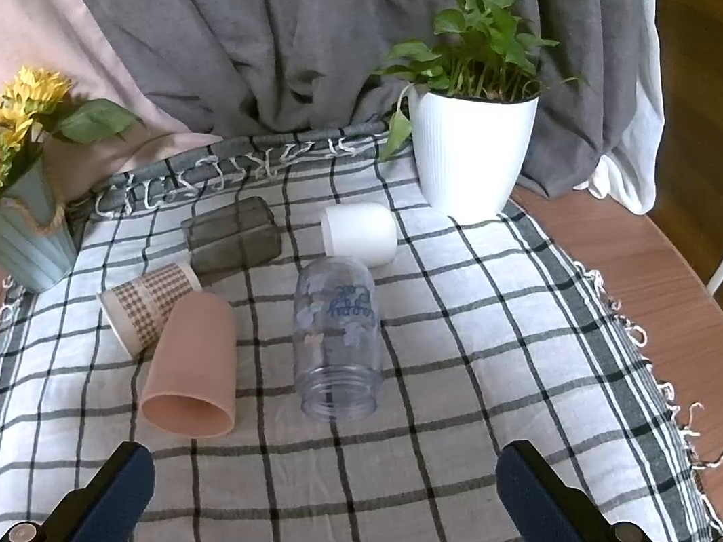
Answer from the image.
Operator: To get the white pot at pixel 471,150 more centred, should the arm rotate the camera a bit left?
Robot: No.
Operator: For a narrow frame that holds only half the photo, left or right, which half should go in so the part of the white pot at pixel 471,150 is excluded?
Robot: Left.
